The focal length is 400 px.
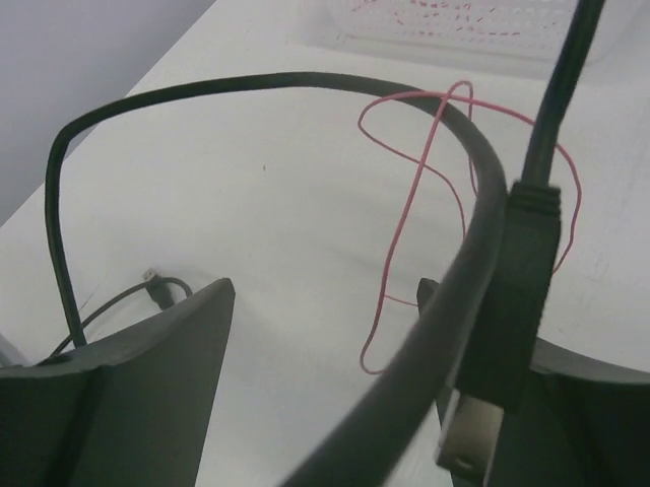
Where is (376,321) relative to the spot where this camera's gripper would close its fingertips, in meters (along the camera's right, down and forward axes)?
(0.039, 0.036, 0.144)

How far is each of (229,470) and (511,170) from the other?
315 mm

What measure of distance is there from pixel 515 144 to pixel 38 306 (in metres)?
0.49

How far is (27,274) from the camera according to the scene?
43.2 centimetres

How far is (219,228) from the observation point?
38.5cm

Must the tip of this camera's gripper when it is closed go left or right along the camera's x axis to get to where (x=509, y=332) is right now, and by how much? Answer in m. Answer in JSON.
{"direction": "right", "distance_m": 0.033}

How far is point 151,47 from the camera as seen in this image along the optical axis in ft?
2.05

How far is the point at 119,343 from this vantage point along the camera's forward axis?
0.09 metres

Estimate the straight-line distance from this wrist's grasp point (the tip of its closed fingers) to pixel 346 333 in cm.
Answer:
15.5

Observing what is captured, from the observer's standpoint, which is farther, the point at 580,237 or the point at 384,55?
the point at 384,55

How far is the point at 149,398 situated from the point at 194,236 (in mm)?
321

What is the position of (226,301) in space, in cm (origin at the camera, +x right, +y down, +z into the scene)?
(-3.6, 1.9, 14.5)

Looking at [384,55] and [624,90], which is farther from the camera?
[384,55]

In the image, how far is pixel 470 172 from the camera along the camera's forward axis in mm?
338

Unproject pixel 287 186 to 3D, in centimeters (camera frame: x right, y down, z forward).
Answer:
(-3.7, -6.2, 38.9)

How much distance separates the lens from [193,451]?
111 mm

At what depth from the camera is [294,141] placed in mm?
419

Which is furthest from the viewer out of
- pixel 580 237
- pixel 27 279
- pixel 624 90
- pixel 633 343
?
pixel 27 279

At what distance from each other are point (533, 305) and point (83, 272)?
445 mm

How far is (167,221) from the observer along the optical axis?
1.345ft

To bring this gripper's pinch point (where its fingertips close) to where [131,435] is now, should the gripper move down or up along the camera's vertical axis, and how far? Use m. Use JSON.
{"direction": "down", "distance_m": 0.019}

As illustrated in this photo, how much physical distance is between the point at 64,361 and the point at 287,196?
315 millimetres

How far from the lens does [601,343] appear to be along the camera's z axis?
0.812 feet

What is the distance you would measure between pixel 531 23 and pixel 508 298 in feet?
1.15

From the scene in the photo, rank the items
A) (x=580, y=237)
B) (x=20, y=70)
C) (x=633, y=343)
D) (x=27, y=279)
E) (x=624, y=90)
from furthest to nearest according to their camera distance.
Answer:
(x=20, y=70) → (x=27, y=279) → (x=624, y=90) → (x=580, y=237) → (x=633, y=343)

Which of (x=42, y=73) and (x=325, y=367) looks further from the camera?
(x=42, y=73)

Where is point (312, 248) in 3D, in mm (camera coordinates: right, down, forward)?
(-12, -1, 344)
